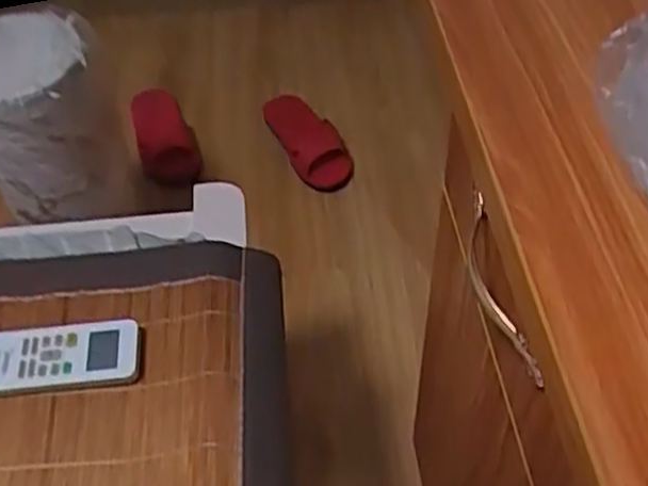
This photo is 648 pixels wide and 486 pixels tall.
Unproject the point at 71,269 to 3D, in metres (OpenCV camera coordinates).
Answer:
(-0.229, 0.024, 0.711)

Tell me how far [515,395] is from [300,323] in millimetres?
679

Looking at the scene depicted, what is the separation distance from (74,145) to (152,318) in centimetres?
34.6

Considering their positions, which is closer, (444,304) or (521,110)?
(521,110)

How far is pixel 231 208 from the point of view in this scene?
741 mm

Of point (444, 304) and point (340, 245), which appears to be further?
point (340, 245)

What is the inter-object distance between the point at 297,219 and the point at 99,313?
529 mm

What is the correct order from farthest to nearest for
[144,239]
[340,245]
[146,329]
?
1. [340,245]
2. [144,239]
3. [146,329]

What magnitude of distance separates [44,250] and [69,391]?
155mm

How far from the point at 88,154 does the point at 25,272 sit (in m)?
0.25

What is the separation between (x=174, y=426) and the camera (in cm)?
60.9

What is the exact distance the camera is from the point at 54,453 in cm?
61.3

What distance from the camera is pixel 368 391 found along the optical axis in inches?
39.51

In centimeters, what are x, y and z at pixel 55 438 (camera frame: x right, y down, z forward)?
(-21.2, 15.5, 61.8)

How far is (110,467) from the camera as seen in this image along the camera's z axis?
23.75 inches

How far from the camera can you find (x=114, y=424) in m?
0.62

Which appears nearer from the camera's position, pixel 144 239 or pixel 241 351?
pixel 241 351

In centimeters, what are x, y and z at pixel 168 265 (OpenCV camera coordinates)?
(-13.8, 2.0, 69.4)

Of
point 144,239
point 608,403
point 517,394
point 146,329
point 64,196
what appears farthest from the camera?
point 64,196

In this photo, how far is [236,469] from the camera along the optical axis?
59.4cm

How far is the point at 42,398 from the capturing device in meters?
0.63

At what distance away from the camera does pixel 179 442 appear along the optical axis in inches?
23.70

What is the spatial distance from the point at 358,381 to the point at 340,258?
213 mm
